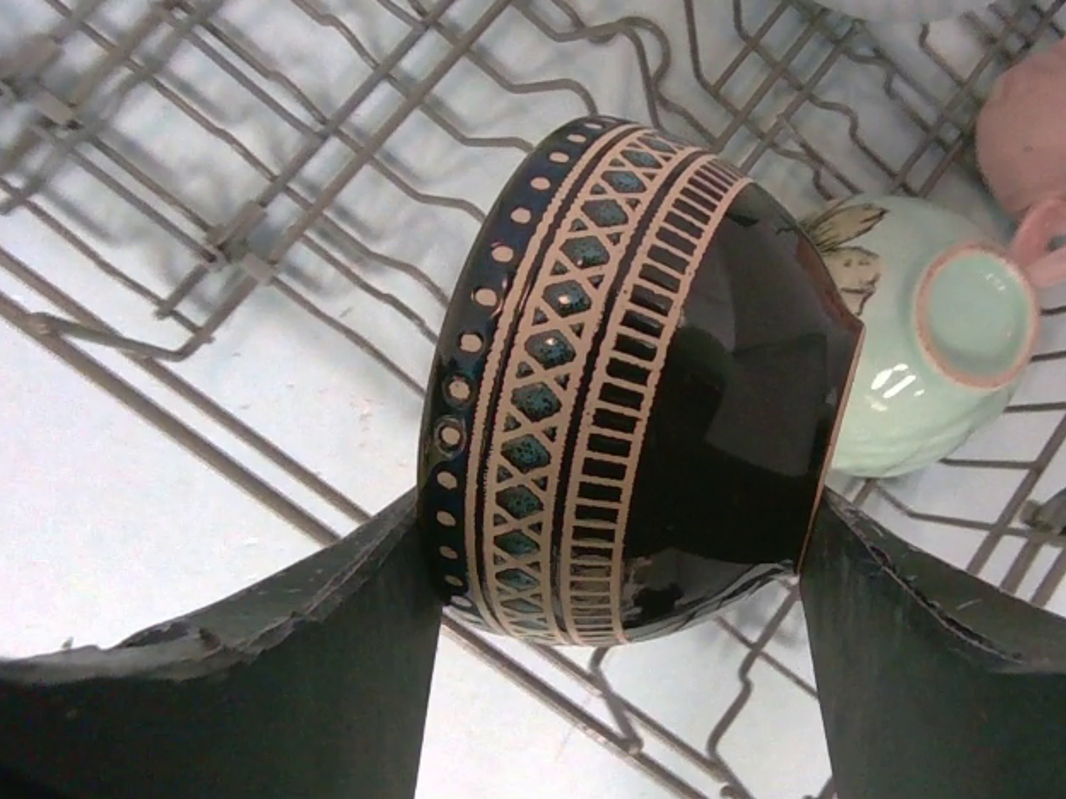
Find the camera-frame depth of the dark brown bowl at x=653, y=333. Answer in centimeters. 10.8 cm
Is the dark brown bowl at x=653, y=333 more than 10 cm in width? No
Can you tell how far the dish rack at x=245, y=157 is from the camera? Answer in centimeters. 26.4 cm
